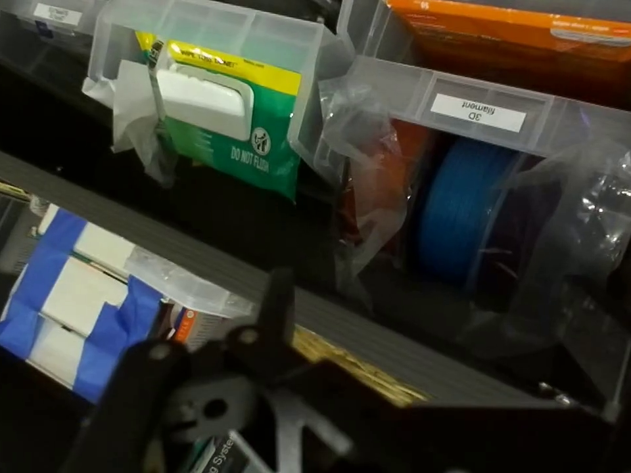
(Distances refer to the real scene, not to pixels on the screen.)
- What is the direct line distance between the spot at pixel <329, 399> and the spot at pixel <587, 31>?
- 40.8 cm
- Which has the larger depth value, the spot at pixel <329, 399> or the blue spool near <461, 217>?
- the blue spool near <461, 217>
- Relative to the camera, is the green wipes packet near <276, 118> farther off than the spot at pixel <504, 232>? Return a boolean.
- true
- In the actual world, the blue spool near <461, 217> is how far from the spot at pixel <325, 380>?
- 41.5 cm
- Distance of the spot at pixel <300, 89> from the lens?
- 45.1 cm
